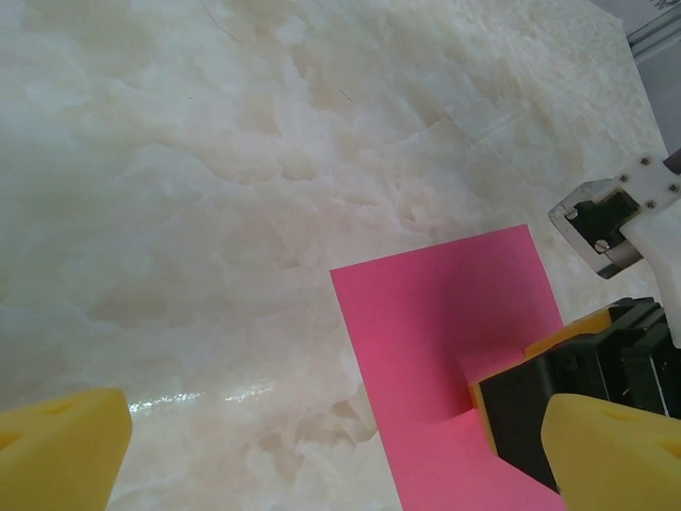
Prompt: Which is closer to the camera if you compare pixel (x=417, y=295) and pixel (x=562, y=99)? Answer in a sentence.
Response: Of pixel (x=417, y=295) and pixel (x=562, y=99), the one in front from the camera's view is pixel (x=417, y=295).

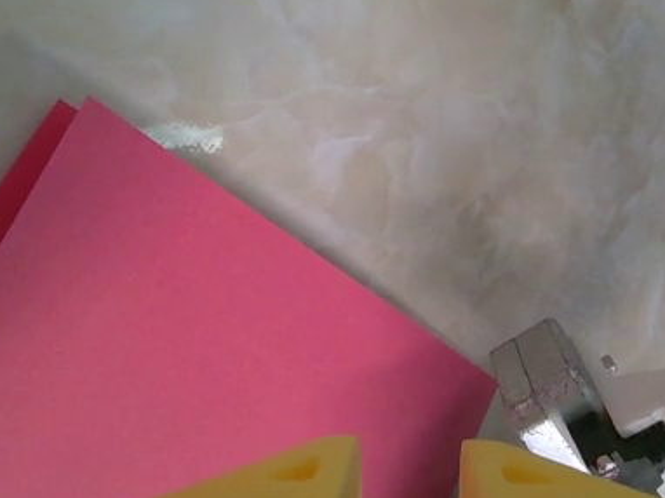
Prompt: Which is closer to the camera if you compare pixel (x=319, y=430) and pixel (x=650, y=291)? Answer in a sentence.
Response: Of pixel (x=319, y=430) and pixel (x=650, y=291), the one in front from the camera's view is pixel (x=319, y=430).

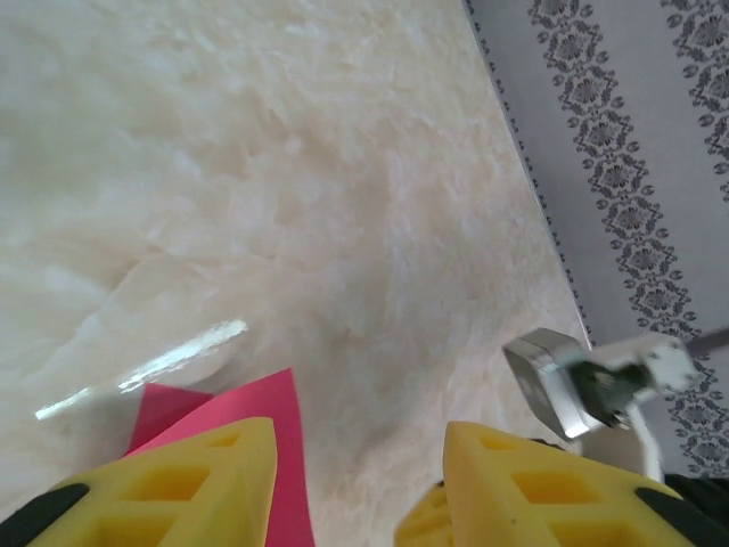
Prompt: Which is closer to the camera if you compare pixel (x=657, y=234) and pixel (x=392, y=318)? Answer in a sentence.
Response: Of pixel (x=657, y=234) and pixel (x=392, y=318), the one in front from the camera's view is pixel (x=392, y=318).

